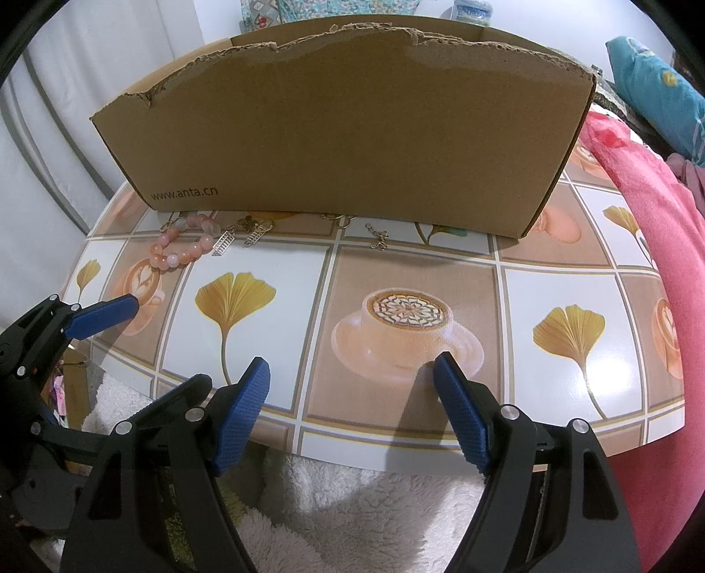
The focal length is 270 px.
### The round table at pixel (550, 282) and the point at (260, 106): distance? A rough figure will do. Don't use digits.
eighteen centimetres

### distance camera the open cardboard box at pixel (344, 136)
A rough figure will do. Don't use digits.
eleven centimetres

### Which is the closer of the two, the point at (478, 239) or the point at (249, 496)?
the point at (249, 496)

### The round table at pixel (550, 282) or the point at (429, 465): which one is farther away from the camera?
the round table at pixel (550, 282)

